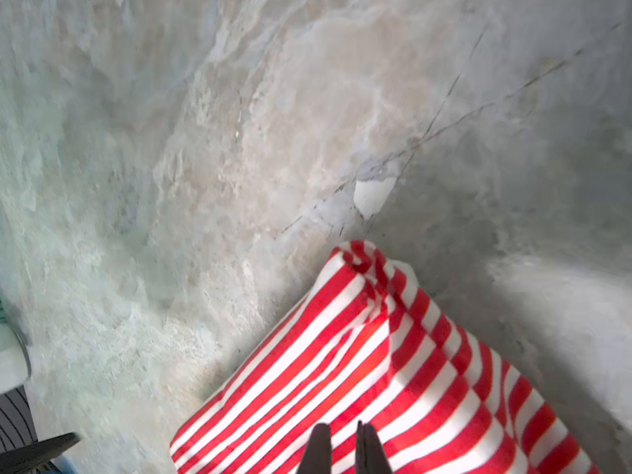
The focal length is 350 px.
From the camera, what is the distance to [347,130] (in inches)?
5.58

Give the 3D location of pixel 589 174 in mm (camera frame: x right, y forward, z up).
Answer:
(82, 98, 17)

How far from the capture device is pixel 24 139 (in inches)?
12.99

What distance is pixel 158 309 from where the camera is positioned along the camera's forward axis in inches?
10.19

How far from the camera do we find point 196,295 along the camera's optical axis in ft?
0.75

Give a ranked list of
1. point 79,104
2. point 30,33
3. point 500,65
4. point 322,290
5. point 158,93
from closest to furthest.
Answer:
point 500,65 < point 322,290 < point 158,93 < point 79,104 < point 30,33

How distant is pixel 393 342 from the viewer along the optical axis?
4.57 inches

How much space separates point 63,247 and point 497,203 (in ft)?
1.20

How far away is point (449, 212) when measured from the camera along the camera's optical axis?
0.12 meters

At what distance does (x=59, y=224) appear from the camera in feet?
1.07

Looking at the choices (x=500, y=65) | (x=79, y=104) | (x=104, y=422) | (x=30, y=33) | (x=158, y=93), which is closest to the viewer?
(x=500, y=65)

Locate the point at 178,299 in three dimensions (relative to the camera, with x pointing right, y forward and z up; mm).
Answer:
(-92, 241, -40)

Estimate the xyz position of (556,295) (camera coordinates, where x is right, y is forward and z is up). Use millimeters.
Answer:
(80, 109, -18)

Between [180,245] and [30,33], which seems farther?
[30,33]

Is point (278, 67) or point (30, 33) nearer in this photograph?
point (278, 67)

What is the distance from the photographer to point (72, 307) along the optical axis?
1.159ft

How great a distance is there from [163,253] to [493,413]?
8.31 inches

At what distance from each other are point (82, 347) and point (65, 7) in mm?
280

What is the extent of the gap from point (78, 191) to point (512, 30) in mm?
314

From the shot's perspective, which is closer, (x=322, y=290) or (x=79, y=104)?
(x=322, y=290)

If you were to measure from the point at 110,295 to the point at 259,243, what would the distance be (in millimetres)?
187

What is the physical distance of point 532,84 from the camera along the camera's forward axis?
0.335ft

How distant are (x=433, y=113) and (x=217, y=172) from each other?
0.12 m
